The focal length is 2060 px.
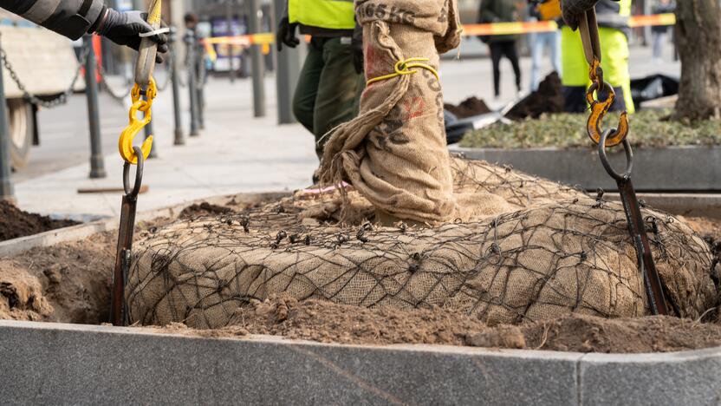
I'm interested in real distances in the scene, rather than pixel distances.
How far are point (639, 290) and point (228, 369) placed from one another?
1.51 m

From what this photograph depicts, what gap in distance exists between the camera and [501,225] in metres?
7.16

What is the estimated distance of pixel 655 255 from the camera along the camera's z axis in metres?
6.79

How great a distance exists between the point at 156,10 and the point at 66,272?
1.51 metres

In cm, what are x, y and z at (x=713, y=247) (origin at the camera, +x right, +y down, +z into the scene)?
(130, 16, 761)

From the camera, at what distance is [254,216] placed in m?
9.20

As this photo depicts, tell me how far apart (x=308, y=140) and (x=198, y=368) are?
1880 cm

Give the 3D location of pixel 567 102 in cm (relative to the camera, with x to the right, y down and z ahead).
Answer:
(189, -92, 1889)

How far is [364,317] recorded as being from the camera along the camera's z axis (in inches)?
241

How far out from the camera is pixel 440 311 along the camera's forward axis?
624 cm

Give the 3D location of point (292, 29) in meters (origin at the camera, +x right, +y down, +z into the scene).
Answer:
(-0.44, -1.11, 13.29)

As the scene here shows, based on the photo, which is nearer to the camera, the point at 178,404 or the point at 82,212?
the point at 178,404

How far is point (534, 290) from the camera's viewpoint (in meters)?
6.55

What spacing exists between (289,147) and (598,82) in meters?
16.5

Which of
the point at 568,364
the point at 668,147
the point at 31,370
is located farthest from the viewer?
the point at 668,147

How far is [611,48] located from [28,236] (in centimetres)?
702

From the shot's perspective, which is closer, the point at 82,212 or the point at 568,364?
the point at 568,364

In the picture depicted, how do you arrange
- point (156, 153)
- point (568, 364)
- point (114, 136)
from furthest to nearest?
point (114, 136) → point (156, 153) → point (568, 364)

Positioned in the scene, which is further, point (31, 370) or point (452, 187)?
point (452, 187)

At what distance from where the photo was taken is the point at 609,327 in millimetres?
5539

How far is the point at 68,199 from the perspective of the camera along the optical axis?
16156 millimetres

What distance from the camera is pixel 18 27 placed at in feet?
68.1

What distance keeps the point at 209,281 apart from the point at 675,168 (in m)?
6.62
